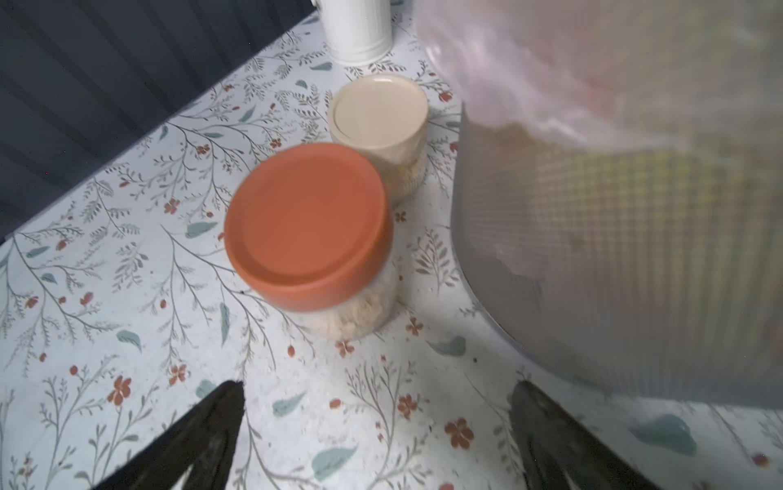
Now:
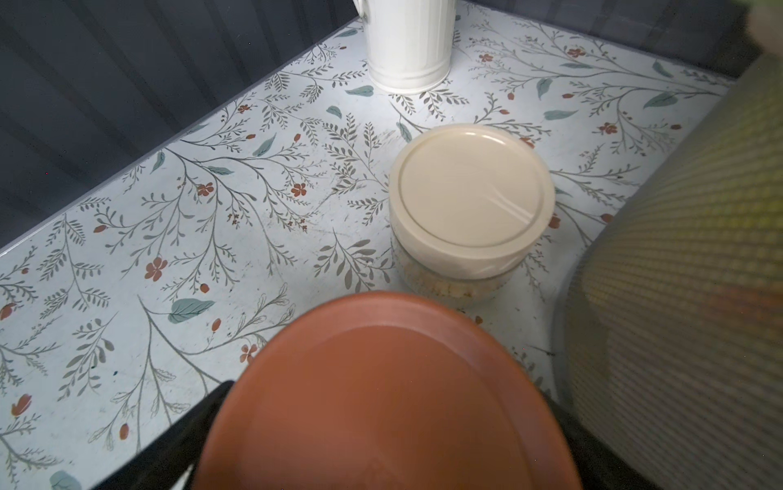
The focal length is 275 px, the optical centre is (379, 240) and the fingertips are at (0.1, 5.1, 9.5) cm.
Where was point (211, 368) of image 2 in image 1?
[220, 261]
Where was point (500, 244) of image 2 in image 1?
[394, 138]
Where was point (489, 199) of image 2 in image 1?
[389, 115]
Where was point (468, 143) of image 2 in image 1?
[379, 86]
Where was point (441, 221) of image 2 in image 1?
[360, 132]
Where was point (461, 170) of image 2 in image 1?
[374, 102]
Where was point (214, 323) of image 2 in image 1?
[219, 235]
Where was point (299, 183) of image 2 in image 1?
[275, 138]
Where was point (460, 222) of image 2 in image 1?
[371, 131]
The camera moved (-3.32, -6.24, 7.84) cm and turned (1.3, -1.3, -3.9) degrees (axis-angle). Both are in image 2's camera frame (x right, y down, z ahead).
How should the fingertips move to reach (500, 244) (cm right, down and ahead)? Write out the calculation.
In image 1: (394, 138)
Lens distortion: small, but non-square pixels can throw off triangulation
Estimated depth ≈ 11.6 cm
Right of the camera = (x - centre x) × depth / focal length = (500 - 379) × 11.6 / 275 = 5.1 cm
Down from the camera = (y - centre y) × depth / focal length = (244 - 240) × 11.6 / 275 = 0.2 cm
Offset = (right, down, depth) - fingertips = (5.1, 0.2, 11.6) - (0.1, 5.1, 9.5) = (5.0, -4.9, 2.1) cm
Is that point where the fingertips would close? no
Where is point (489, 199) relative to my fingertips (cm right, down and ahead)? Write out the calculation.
In image 1: (389, 115)
Lens distortion: small
Without the rotation = (389, 115) rotated by (-1.3, 1.3, 3.9) degrees = (403, 123)
Disparity in x = 403 - 489 = -86 px
Pixels from centre = 403 - 379 = 24 px
Depth = (focal length × move right - pixels from centre × move ahead) / disparity = (275 × (-3.32) - 24 × 7.84) / (-86) = (-913 - 188.16) / (-86) = -1101.16 / (-86) = 12.8 cm
Right of the camera = (x - centre x) × depth / focal length = (489 - 379) × 12.8 / 275 = 5.1 cm
Down from the camera = (y - centre y) × depth / focal length = (199 - 240) × 12.8 / 275 = -1.9 cm
Offset = (right, down, depth) - fingertips = (5.1, -1.9, 12.8) - (0.1, 5.1, 9.5) = (5.0, -7.0, 3.3) cm
Is that point where the fingertips would close? no
